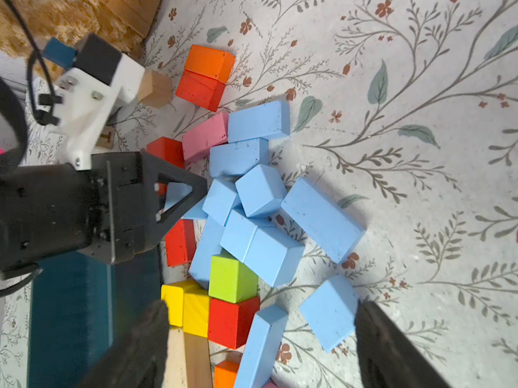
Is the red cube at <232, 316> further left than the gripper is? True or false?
true

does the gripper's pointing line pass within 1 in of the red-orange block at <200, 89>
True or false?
false

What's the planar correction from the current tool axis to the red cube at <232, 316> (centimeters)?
2.5 cm left and 12.1 cm down

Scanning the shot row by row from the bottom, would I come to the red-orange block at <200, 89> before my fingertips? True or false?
false

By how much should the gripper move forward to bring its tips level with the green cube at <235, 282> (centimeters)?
around 10.2 cm

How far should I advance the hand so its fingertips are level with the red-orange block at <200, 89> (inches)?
around 9.9 in

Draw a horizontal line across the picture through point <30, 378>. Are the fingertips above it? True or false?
true

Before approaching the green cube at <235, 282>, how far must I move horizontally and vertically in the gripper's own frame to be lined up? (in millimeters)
23 mm left and 102 mm down

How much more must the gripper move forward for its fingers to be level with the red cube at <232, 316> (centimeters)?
around 8.8 cm

